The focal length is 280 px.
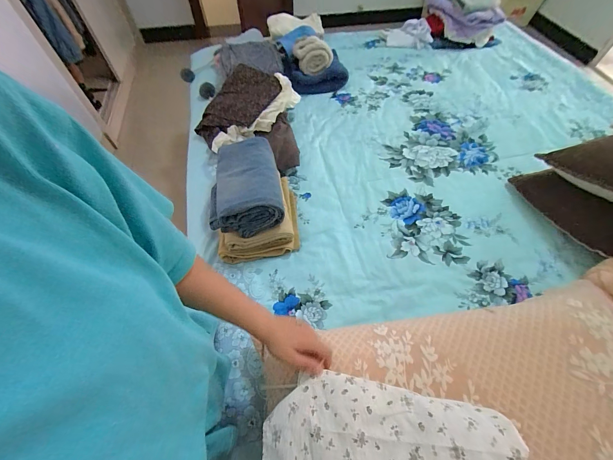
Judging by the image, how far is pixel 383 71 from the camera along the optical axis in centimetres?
134.1

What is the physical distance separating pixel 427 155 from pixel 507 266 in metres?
0.467

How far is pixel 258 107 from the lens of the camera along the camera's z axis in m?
1.021

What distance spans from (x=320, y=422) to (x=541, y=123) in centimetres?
128.8

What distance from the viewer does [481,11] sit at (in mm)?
1207

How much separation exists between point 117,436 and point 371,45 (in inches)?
68.43

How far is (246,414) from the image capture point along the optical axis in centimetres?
57.0

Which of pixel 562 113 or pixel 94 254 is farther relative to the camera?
pixel 562 113

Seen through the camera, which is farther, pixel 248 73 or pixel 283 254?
pixel 248 73

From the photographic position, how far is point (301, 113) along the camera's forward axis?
118.8cm

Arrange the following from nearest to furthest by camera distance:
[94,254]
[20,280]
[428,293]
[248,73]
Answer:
1. [20,280]
2. [94,254]
3. [428,293]
4. [248,73]

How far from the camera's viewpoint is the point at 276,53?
1263mm

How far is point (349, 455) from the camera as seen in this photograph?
1.148ft

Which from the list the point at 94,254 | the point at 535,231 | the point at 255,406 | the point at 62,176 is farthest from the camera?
the point at 535,231

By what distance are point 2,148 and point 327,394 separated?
1.411ft

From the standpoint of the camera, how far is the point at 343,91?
1259mm

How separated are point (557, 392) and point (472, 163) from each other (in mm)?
778

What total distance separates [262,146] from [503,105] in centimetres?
103.2

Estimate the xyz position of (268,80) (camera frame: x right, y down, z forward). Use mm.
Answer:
(-146, -576, 1075)

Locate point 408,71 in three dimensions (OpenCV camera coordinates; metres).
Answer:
(0.480, -0.746, 1.316)

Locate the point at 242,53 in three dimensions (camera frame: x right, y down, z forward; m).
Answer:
(-0.294, -0.816, 1.289)

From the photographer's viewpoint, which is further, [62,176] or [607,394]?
[607,394]

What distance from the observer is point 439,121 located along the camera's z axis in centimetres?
113.6
